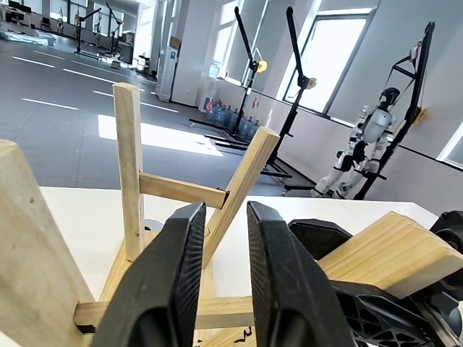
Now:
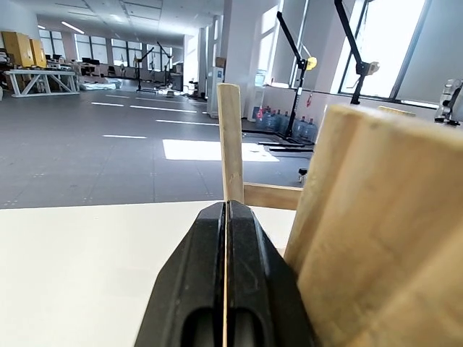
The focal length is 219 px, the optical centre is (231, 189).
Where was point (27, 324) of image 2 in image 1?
out of view
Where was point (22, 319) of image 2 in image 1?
out of view
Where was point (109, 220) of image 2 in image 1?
out of view
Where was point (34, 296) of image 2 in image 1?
out of view
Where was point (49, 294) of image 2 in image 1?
out of view
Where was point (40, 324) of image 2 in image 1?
out of view
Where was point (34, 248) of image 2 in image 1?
out of view
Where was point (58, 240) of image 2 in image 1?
out of view
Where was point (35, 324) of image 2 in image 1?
out of view
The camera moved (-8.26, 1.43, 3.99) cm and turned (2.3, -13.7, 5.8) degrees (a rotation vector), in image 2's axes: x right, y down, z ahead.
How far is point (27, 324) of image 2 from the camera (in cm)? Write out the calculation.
In image 1: out of view, so can't triangulate
Depth by eye: about 21.4 cm
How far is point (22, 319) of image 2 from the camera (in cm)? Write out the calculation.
In image 1: out of view, so can't triangulate
Depth by eye: about 21.8 cm
